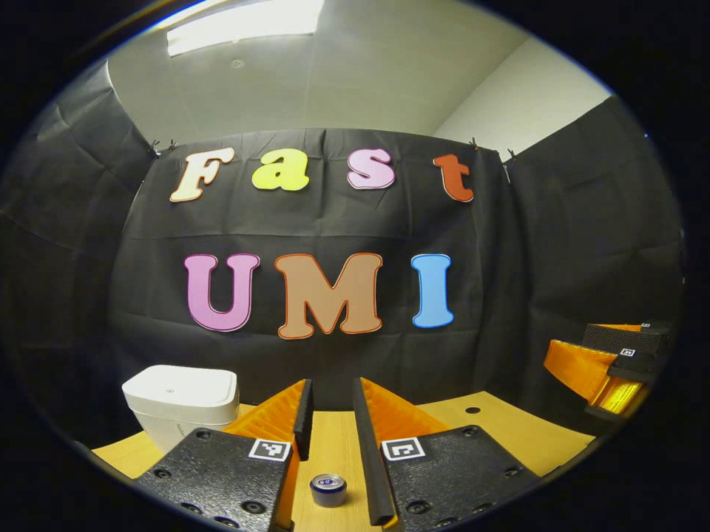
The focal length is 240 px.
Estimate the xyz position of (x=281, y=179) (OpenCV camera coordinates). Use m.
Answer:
(-0.270, -0.369, 0.792)

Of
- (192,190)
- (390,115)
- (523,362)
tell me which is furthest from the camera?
(390,115)

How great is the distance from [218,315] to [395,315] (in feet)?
1.913

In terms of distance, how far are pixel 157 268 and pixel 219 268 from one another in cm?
30.2

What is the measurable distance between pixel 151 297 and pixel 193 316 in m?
0.226

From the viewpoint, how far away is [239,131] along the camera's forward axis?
181.2cm

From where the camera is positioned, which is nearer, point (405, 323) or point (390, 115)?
point (405, 323)

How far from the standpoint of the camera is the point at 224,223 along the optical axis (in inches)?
28.58

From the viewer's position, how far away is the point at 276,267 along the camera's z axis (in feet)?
2.274

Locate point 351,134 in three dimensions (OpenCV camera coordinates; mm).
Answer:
(-1, -649, 865)

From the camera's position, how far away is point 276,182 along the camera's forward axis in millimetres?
788

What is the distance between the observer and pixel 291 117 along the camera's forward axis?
5.681 feet

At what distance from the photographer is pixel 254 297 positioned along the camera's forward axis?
689 mm

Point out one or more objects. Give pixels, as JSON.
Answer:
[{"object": "table", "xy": [512, 432]}, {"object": "white bin", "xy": [179, 403]}, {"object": "pop can", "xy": [329, 489]}]

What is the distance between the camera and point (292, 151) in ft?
2.717

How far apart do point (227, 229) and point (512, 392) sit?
1237 millimetres

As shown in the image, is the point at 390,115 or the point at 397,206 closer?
the point at 397,206

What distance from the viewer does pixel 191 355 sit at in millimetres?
618
